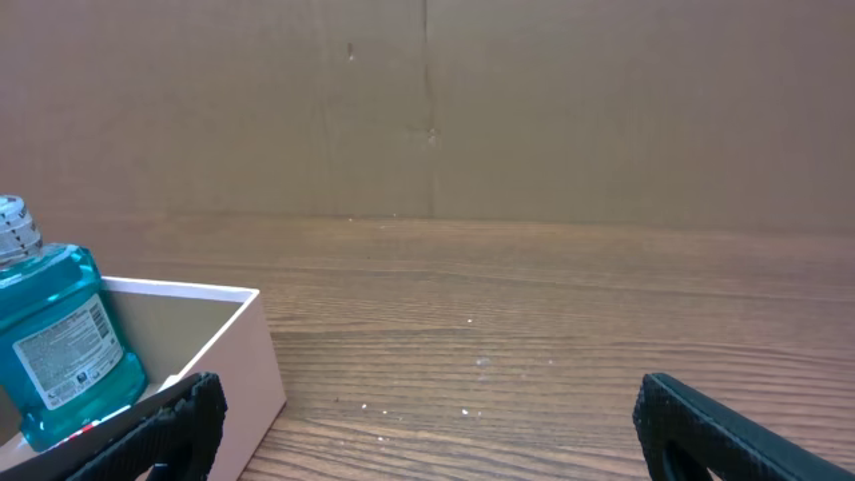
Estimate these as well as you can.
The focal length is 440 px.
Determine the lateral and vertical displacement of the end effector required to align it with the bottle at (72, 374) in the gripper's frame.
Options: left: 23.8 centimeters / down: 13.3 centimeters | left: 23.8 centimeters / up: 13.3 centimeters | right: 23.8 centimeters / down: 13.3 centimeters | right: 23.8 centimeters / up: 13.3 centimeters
left: 23.8 centimeters / down: 13.3 centimeters
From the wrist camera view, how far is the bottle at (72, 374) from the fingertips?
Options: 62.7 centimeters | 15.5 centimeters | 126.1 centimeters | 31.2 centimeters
31.2 centimeters
